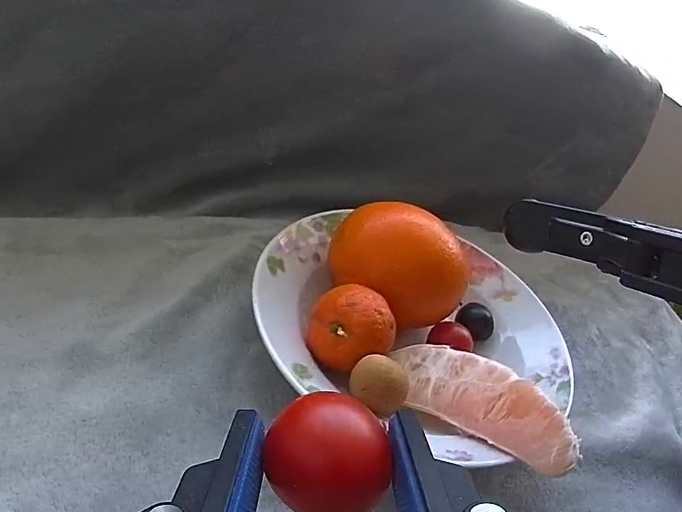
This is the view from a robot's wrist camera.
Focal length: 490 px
**Question:** From the white floral plate at 289,277, in which camera directions and by how much does the tomato at 325,452 lie? Left/right, up/down, forward/back please.
**Answer:** 19 millimeters right, then 44 millimeters down, then 149 millimeters back.

**Question:** Is the gripper opening of 17 millimeters wide enough to fit around the tomato at 325,452? Reply YES or NO.
**Answer:** NO.

